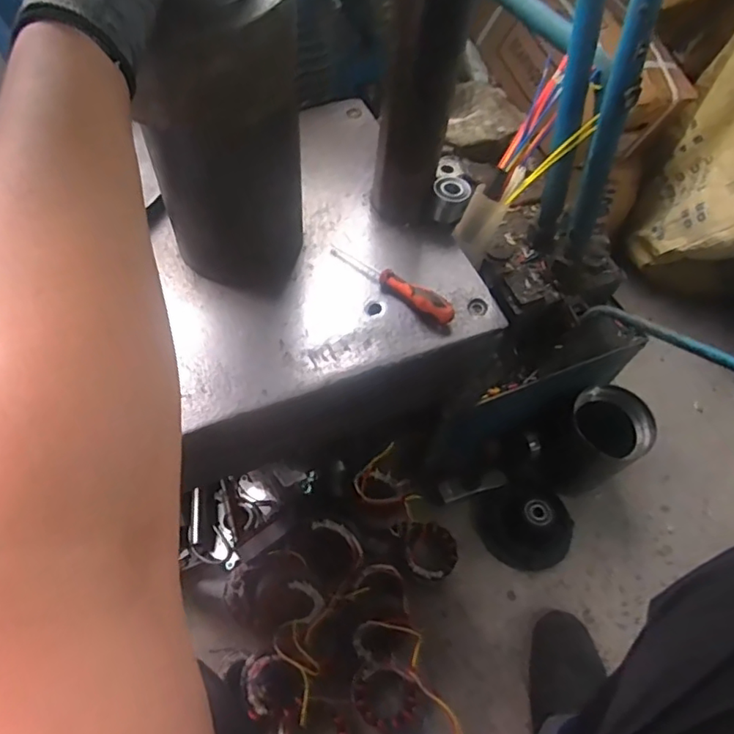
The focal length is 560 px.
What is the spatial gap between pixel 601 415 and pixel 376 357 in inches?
19.85

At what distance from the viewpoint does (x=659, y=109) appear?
990 mm

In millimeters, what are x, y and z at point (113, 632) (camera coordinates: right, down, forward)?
(-72, 75, 151)

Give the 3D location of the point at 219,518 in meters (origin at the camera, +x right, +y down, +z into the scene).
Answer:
(-0.226, 0.230, 0.828)

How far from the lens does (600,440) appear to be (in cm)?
87.8

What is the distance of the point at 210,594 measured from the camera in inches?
31.77

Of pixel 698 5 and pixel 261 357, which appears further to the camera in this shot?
pixel 698 5

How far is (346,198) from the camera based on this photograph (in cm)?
63.4

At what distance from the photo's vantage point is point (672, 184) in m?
1.09

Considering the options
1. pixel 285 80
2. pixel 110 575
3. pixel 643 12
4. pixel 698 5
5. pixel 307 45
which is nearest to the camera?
pixel 110 575

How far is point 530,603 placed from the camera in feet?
2.84

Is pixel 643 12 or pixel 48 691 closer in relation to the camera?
pixel 48 691

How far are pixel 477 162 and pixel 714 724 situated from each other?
25.94 inches

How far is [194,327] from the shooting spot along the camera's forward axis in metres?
0.53

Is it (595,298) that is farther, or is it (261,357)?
(595,298)

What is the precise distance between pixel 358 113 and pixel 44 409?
0.64 meters

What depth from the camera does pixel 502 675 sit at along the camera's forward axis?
0.82 metres

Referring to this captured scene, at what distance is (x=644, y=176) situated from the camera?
1111mm

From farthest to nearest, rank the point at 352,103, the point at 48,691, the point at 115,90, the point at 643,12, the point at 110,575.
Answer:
1. the point at 352,103
2. the point at 643,12
3. the point at 115,90
4. the point at 110,575
5. the point at 48,691

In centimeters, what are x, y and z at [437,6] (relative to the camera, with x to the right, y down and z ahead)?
(5.3, -27.8, 44.1)

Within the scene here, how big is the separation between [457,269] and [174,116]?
318mm

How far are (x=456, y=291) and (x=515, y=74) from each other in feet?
2.31

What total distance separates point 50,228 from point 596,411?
842 millimetres
